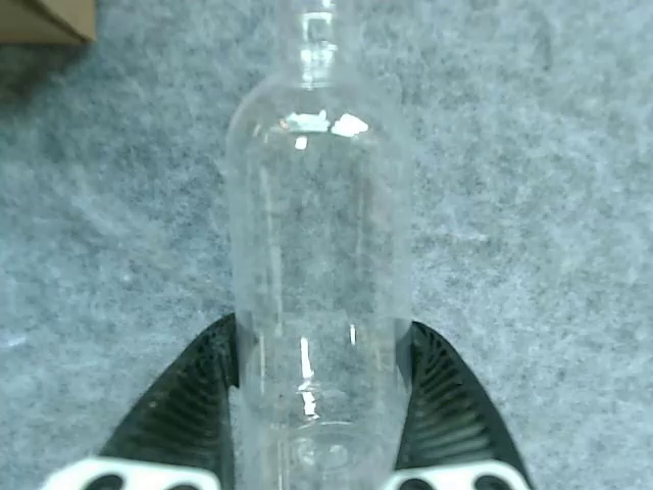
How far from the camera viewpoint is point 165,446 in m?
0.084

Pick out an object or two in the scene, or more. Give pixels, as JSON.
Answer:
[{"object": "clear bottle", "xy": [320, 203]}]

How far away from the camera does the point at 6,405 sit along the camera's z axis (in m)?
0.174

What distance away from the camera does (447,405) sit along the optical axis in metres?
0.097

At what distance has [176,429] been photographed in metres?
0.089

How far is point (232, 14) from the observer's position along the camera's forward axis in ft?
0.495

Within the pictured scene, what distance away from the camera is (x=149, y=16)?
0.492 ft

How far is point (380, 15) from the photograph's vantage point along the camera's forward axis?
0.512ft
